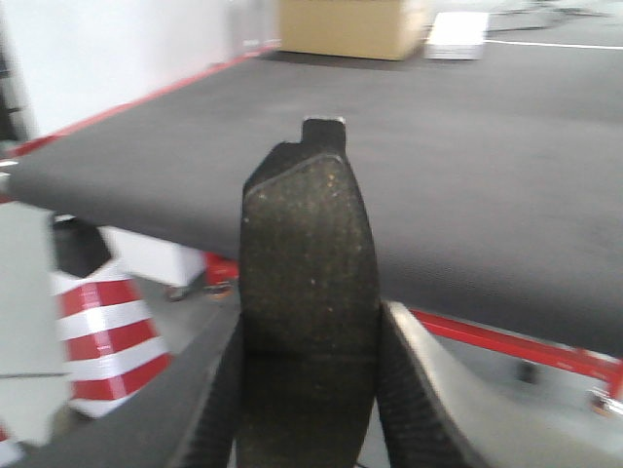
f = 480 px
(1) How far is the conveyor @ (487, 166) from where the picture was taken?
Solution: 83.2 centimeters.
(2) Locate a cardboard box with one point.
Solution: (346, 27)
